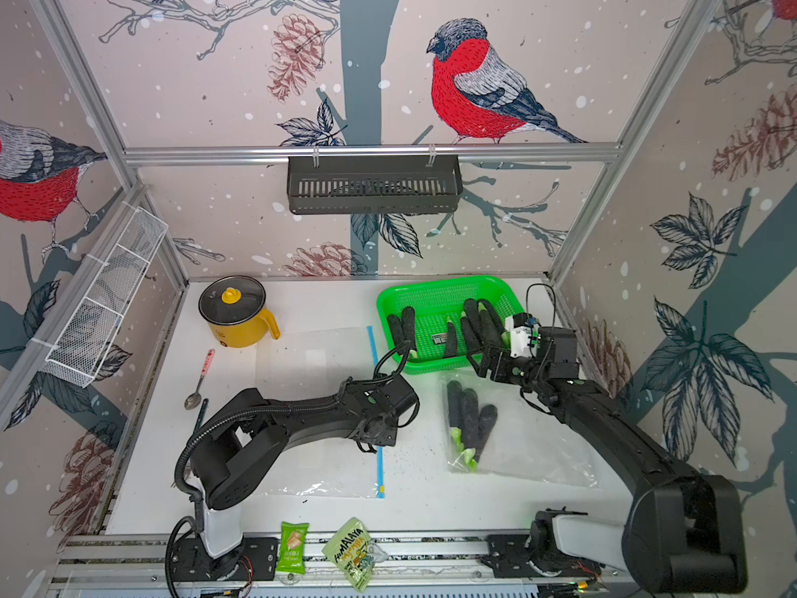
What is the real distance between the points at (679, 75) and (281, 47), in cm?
81.6
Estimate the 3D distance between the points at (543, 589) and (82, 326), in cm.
104.2
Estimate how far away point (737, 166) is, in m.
0.642
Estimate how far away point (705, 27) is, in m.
0.740
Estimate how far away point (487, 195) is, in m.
1.069
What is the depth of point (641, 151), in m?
0.917
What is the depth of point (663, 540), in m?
0.413
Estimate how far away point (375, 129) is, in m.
0.933
